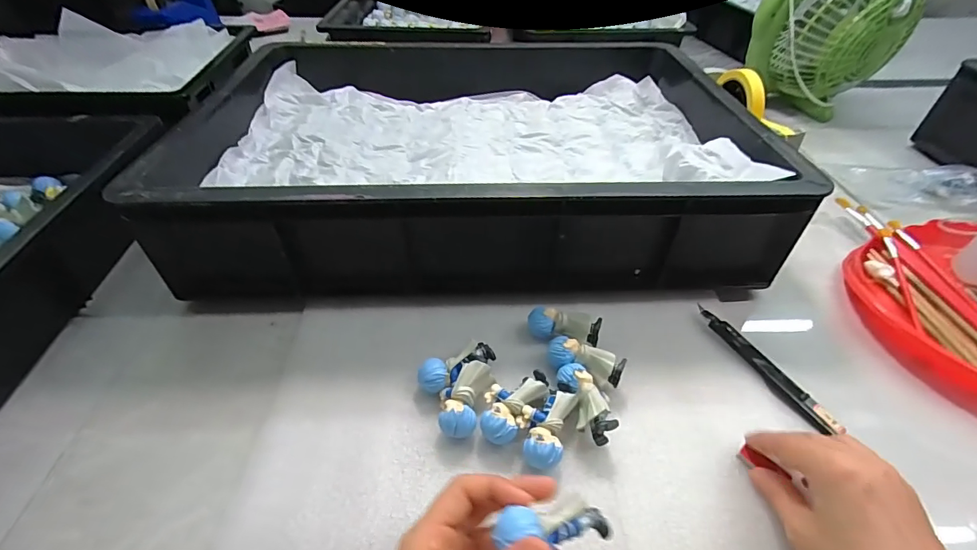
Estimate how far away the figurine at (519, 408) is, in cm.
33.7
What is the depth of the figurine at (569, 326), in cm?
38.6
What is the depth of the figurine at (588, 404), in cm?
33.6
